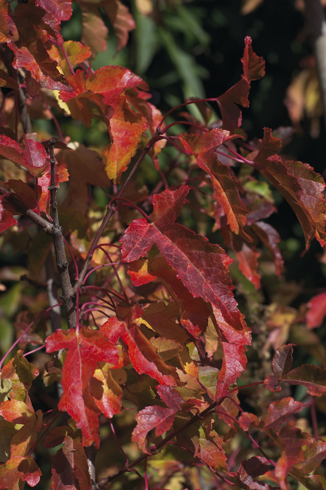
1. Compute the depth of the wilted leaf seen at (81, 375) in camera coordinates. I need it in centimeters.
Its depth is about 26.0 centimeters.
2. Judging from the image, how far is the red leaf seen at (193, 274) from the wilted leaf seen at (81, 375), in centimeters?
I get 6.4 centimeters.
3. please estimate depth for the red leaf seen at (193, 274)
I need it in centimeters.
Roughly 26.3 centimeters.
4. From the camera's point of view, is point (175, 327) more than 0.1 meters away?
yes
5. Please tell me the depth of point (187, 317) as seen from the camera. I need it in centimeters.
26.8 centimeters or so.
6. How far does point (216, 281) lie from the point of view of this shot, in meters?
Somewhere near 0.263 meters.
